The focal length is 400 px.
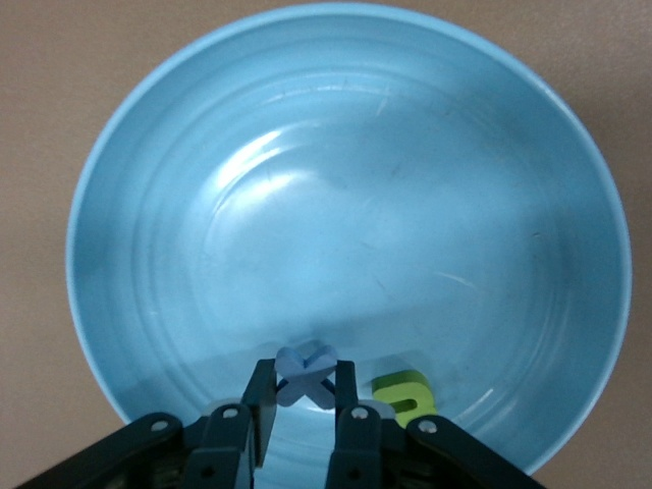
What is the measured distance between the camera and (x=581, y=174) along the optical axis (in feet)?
0.41

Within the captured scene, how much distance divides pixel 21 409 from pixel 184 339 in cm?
10.6

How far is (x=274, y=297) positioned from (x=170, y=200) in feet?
0.19

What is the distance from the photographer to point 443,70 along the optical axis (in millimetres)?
125

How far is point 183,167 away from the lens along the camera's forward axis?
0.15 meters

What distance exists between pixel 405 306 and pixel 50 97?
0.17 metres

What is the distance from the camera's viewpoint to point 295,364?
0.479ft

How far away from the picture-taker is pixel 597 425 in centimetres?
17.2

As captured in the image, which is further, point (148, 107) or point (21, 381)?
point (21, 381)

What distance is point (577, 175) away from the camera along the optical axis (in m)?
0.12

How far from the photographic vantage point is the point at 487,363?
0.16m

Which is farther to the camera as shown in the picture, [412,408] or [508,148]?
[412,408]

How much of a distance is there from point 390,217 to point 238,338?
0.273ft

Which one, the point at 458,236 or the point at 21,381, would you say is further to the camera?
the point at 21,381

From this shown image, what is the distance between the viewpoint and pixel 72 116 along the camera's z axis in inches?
6.19

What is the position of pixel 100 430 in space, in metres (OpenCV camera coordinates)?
(-0.116, 0.092, 0.198)

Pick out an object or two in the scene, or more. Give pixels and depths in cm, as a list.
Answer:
- blue plate [184, 204]: 15.6 cm
- green letter [404, 393]: 16.3 cm
- blue letter [307, 374]: 14.6 cm

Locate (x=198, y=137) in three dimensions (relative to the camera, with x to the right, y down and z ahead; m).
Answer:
(-0.049, -0.042, 0.146)
